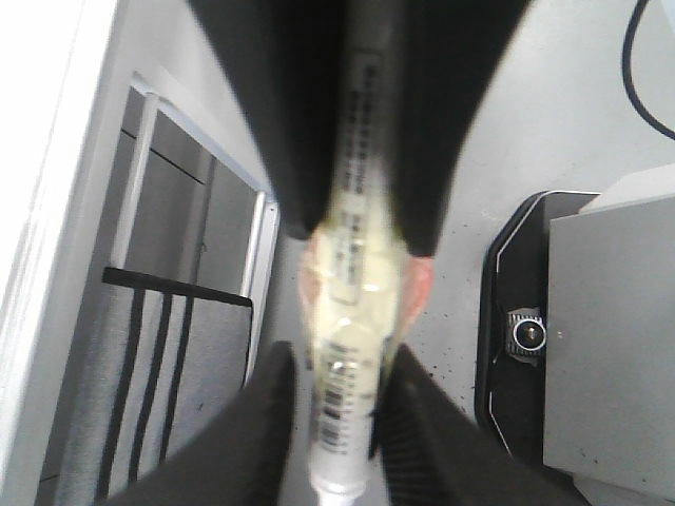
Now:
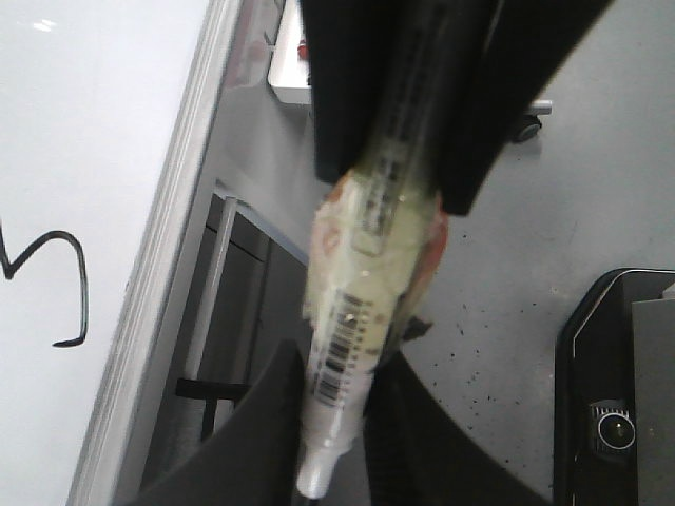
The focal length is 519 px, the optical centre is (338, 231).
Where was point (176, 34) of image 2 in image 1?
out of view
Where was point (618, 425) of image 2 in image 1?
[531, 329]
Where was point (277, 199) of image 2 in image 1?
[204, 103]
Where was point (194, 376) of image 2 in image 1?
[120, 268]
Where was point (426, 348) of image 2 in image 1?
hidden
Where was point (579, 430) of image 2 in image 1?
[498, 336]
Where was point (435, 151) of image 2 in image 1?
moved
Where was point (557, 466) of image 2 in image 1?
[478, 369]
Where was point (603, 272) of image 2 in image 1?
[529, 195]
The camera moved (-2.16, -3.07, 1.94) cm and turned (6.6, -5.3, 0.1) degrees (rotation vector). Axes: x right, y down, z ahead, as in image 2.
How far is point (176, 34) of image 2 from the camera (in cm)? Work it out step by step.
In image 1: out of view, so can't triangulate
Depth ≈ 28.6 cm
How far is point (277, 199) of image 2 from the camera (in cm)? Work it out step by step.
In image 1: (204, 103)
Lens distortion: small
Without the rotation = (204, 103) rotated by (-6.6, 5.3, -0.1) degrees = (256, 167)
Disparity in y = 167 - 199 = -32 px
Pixels from centre = 167 - 231 = -64 px
Depth = (focal length · move down - pixels from centre · move ahead) / disparity = (519 · (-3.07) - (-64) · 1.94) / (-32) = (-1593.33 - (-124.16)) / (-32) = -1469.17 / (-32) = 45.9 cm
